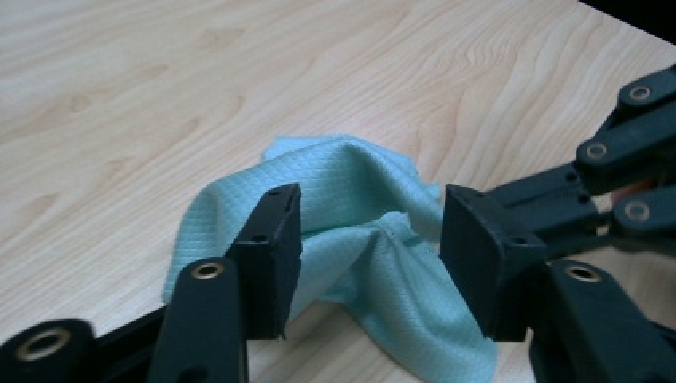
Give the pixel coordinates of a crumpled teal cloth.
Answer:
[357, 200]

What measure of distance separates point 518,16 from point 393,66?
157mm

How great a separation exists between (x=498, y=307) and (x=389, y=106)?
0.183 meters

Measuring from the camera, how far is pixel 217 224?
5.43 inches

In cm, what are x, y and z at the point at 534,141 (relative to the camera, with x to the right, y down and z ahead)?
(13.3, -3.3, 23.0)

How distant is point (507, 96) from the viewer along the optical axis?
25.3cm

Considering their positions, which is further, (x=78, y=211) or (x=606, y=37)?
(x=606, y=37)

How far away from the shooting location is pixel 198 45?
25.4cm

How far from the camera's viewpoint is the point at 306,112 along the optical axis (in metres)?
0.225

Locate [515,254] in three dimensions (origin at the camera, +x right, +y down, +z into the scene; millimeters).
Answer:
(36, 13, 68)

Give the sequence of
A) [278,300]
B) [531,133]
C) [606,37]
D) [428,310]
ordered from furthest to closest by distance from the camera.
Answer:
[606,37], [531,133], [428,310], [278,300]

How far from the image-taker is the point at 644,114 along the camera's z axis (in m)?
0.100

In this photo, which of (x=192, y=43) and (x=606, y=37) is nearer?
(x=192, y=43)

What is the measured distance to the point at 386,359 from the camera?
5.82 inches

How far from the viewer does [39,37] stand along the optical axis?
0.242m

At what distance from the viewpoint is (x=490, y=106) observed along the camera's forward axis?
0.803 feet

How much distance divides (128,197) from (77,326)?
0.139m

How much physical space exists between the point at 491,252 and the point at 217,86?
211mm
